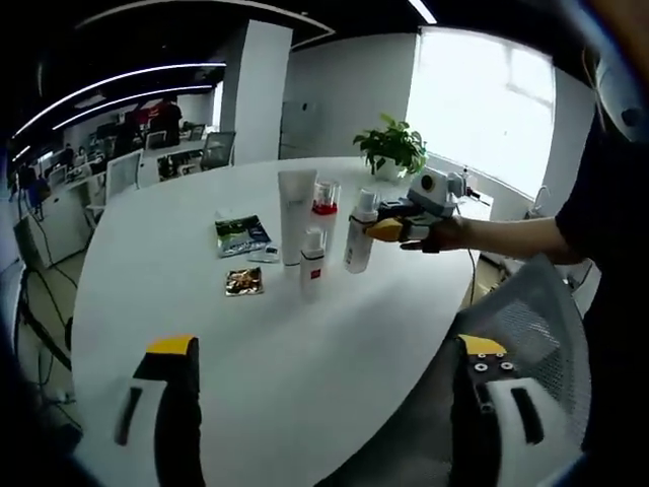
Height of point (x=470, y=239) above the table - 12.8 cm.
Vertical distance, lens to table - 25.6 cm.
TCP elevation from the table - 14.7 cm.
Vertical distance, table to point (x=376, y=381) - 0.0 cm.
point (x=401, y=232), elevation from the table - 13.7 cm.
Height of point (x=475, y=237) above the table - 13.5 cm.
